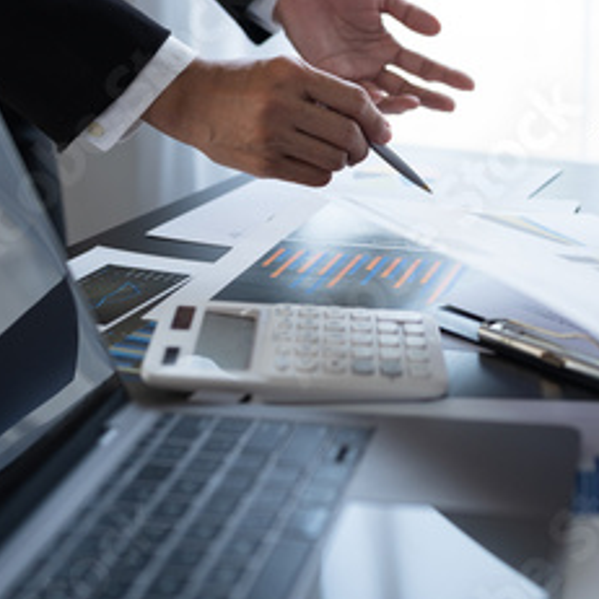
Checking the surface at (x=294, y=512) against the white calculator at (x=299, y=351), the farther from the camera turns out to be the white calculator at (x=299, y=351).
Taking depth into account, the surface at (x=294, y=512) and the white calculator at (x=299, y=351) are 150 millimetres apart.
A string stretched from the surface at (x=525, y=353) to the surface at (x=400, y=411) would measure 92 millimetres.
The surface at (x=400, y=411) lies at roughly 809 millimetres from the camera.
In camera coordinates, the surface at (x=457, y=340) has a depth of 898 millimetres.
